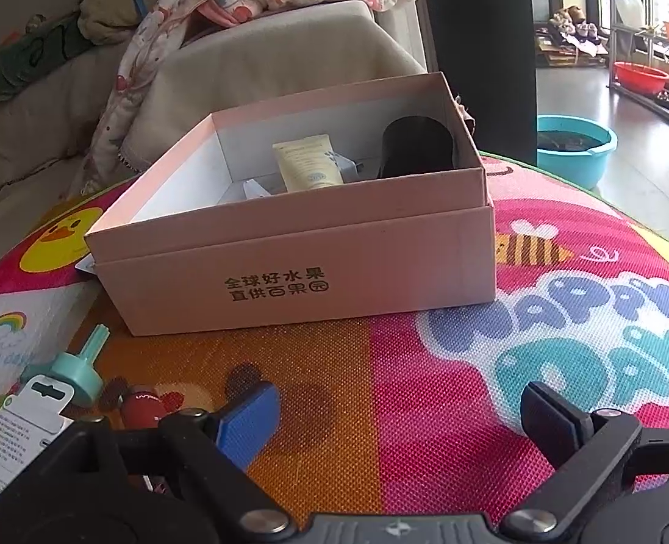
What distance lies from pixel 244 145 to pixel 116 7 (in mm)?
901

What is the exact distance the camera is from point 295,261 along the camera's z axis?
198 mm

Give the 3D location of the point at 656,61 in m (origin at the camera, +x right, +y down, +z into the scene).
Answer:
(1.803, -1.251, 1.928)

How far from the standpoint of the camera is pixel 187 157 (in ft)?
1.043

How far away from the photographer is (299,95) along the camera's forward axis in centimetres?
34.3

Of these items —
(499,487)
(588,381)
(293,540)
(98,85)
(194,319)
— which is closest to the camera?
(293,540)

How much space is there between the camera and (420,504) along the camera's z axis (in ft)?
0.435

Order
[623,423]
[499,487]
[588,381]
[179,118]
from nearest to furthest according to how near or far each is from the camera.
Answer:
[623,423] → [499,487] → [588,381] → [179,118]

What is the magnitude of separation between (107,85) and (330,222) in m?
1.142

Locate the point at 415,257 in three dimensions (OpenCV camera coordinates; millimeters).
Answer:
(34, -6, 190)

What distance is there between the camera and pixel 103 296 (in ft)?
0.951

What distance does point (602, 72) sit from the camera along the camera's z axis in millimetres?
2366

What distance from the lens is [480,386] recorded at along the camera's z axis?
6.51 inches

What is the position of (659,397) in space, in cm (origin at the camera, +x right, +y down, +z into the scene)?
(12.3, 4.9, 13.7)

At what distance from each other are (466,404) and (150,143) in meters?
0.460

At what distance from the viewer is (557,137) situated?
4.425ft

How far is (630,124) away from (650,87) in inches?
18.30

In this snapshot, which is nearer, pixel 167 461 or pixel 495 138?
pixel 167 461

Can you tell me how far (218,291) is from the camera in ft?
0.698

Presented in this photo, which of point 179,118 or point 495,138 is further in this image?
point 495,138

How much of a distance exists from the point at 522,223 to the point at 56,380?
0.875ft

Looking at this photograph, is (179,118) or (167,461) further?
(179,118)

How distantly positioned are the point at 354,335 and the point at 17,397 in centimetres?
17.5
